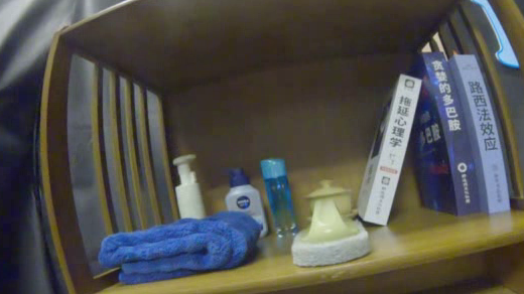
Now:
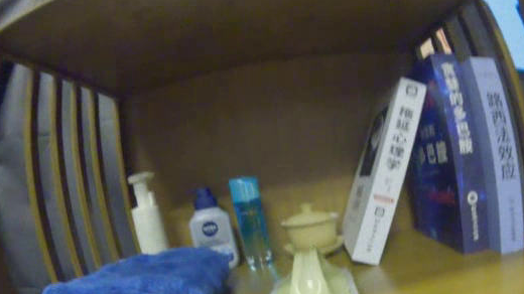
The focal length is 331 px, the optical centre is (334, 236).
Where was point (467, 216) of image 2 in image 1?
[458, 183]
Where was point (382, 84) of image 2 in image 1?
[387, 81]
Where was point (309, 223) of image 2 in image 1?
[328, 194]
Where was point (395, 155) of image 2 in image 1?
[397, 135]
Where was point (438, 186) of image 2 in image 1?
[436, 162]
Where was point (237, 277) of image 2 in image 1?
[265, 242]
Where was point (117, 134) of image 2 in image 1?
[161, 125]
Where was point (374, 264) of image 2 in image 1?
[382, 224]
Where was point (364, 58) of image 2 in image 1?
[373, 60]
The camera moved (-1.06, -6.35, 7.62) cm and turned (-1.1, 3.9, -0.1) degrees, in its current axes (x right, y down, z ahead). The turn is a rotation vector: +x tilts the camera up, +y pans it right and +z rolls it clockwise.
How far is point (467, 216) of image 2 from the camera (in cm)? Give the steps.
Same point in image 1: (458, 183)
Lens distortion: too large to triangulate
Estimated depth ≈ 34.5 cm
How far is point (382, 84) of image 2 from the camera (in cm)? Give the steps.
Same point in image 1: (387, 81)
Lens distortion: too large to triangulate
Estimated depth ≈ 50.2 cm
